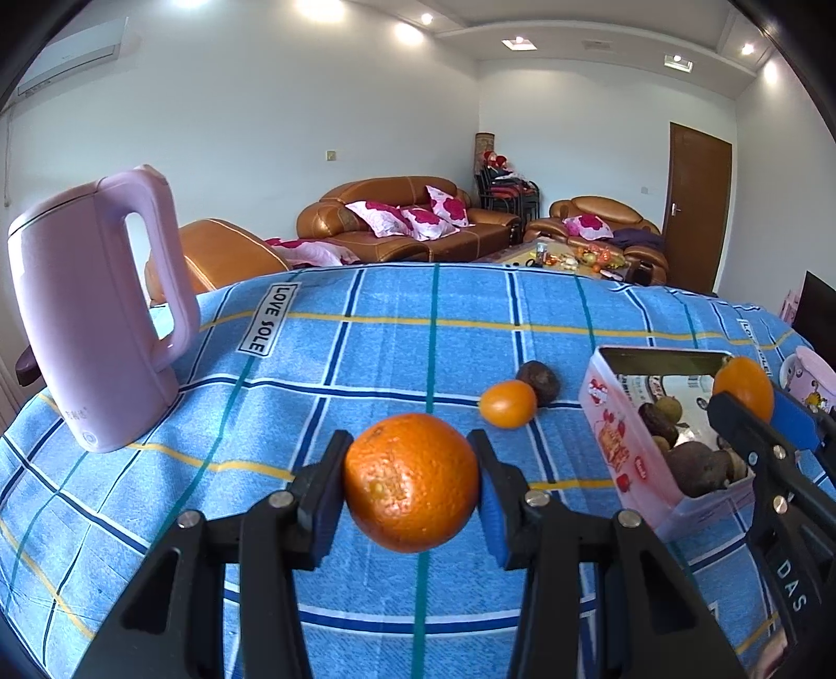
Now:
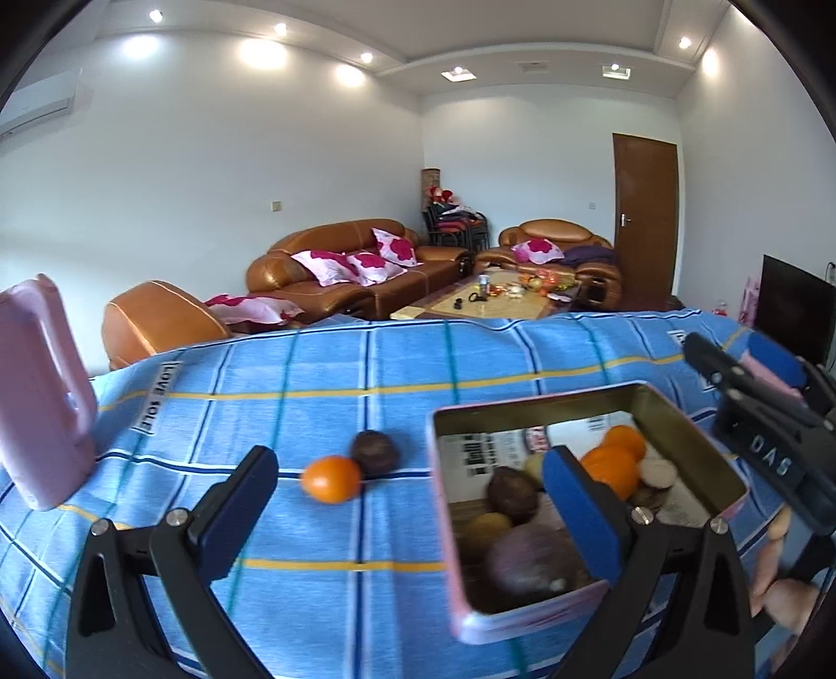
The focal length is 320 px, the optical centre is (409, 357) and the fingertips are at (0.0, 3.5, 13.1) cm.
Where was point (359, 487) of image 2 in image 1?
[534, 413]
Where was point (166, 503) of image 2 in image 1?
[304, 430]
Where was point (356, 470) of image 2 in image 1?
[534, 396]
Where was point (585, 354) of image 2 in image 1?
[682, 323]
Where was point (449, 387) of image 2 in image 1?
[586, 333]
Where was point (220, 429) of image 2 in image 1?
[363, 351]
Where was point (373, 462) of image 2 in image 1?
[544, 390]
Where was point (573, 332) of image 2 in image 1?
[672, 303]
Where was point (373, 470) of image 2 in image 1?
[543, 398]
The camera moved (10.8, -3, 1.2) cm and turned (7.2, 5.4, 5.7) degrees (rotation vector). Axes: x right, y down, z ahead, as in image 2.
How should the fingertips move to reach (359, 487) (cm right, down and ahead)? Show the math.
In image 1: (534, 413)
Lens distortion: too large to triangulate
Depth ≈ 20.5 cm
Right of the camera ≈ -3.4 cm
Down from the camera ≈ 8.9 cm
From the fingertips = (right, down, depth) - fingertips = (-3.4, 8.9, 20.5) - (0.0, 3.5, 13.1) = (-3.4, 5.4, 7.4) cm
Between the fingers? no
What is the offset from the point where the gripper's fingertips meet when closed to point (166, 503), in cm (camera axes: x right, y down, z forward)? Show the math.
In image 1: (304, 430)
Lens distortion: too large to triangulate
Depth ≈ 17.9 cm
Right of the camera ≈ -19.1 cm
Down from the camera ≈ 11.5 cm
From the fingertips = (right, down, depth) - fingertips = (-19.1, 11.5, 17.9) - (0.0, 3.5, 13.1) = (-19.1, 8.0, 4.8) cm
Between the fingers? no
